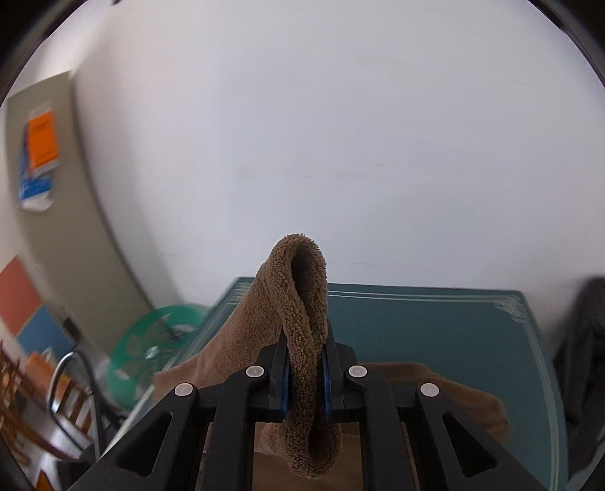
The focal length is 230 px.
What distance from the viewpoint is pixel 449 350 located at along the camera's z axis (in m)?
0.337

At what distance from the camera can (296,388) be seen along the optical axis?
0.077 m

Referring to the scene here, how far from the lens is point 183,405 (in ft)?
0.177

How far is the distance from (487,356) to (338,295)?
13.78 inches

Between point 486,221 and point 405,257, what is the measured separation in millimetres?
198

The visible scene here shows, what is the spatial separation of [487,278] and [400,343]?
0.273m

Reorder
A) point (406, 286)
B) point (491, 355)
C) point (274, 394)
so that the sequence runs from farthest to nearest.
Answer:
point (406, 286)
point (491, 355)
point (274, 394)

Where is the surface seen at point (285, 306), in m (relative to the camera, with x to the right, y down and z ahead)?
(-0.007, 0.018, 0.090)

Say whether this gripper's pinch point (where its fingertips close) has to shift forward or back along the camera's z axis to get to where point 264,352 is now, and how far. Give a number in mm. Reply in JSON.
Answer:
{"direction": "back", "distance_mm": 43}

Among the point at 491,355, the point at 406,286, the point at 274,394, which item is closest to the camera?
the point at 274,394

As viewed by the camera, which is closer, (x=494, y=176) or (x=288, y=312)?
(x=288, y=312)

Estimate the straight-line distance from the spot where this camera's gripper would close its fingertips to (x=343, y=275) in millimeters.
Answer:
418

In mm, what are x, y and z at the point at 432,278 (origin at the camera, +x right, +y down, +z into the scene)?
(288, 41, 467)

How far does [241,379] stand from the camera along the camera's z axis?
0.068m

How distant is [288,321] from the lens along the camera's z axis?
0.087 meters

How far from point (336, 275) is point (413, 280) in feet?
0.593

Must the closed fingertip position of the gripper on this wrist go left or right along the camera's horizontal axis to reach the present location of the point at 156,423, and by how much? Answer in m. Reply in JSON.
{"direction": "left", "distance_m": 0.045}

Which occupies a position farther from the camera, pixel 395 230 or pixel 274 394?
pixel 395 230

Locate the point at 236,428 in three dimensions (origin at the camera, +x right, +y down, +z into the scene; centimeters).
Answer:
(-1.8, 4.4, 4.7)

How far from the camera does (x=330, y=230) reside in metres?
0.483

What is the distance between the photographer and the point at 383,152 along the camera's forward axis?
35.7 cm

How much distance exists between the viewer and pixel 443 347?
1.135 ft

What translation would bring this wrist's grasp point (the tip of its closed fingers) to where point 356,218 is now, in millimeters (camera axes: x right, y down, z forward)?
(101, -119, 322)

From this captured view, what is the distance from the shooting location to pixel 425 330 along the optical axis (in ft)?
1.268

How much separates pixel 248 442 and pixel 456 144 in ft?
1.481

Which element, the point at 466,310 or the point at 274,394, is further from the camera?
the point at 466,310

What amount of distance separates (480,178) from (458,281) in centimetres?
23.9
